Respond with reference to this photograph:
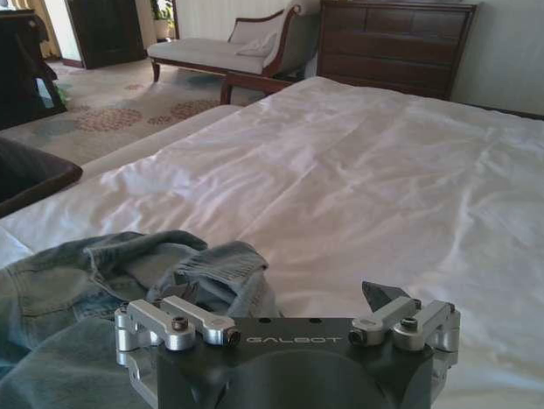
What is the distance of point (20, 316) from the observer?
0.41 metres

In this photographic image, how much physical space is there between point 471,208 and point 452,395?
48.3 centimetres

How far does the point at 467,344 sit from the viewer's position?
0.49m

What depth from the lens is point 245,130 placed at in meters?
1.13

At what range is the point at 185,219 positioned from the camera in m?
0.74

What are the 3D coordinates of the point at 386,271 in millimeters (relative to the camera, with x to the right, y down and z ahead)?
(205, 120, 617)

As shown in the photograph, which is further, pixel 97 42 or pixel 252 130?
pixel 97 42

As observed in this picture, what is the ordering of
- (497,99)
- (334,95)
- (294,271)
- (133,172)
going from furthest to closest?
1. (497,99)
2. (334,95)
3. (133,172)
4. (294,271)

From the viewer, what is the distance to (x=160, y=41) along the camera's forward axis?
18.092ft

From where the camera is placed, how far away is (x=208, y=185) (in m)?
0.85

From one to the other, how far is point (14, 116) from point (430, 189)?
10.889 feet

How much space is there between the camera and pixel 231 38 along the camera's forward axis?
3893 millimetres

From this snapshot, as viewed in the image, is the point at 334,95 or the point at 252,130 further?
the point at 334,95

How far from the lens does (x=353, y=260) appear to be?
2.091 feet

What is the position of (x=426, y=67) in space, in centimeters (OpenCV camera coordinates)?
(121.7, -107.7, 271.3)

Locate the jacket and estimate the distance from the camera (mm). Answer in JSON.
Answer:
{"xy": [86, 293], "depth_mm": 455}

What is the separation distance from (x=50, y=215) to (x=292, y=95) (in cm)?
103.2

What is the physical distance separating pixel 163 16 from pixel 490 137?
225.55 inches
